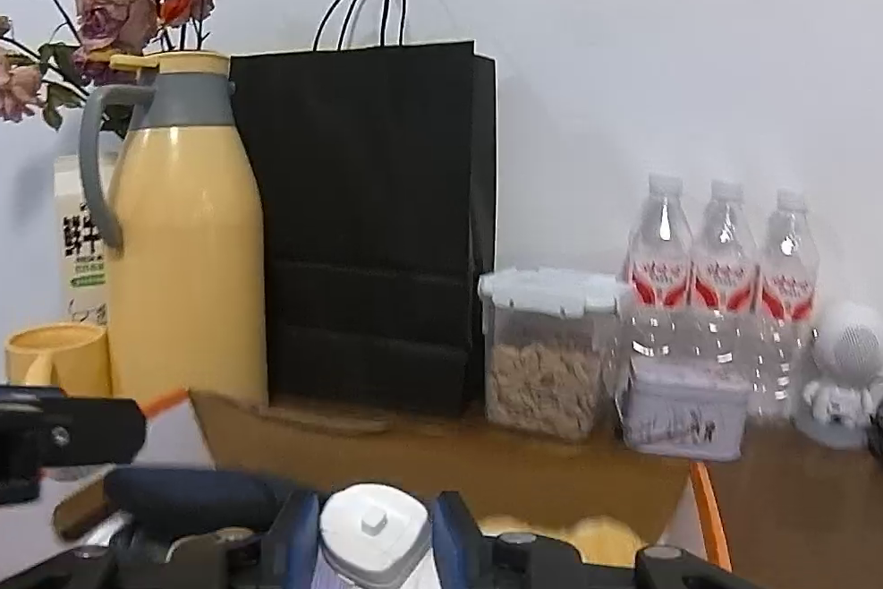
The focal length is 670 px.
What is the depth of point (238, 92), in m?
0.60
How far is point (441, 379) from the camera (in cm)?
58.5
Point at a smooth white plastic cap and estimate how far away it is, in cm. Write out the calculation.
Position in the image: (371, 525)
Opposite edges: (349, 581), (395, 488)
Span in pixels = √((395 - 349)² + (581 - 488)²) = 104 px
Real span ≈ 2.3 cm
Depth = focal length · real span / span in pixels = 670 · 2.3 / 104 = 14.8 cm
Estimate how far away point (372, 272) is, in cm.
59.2
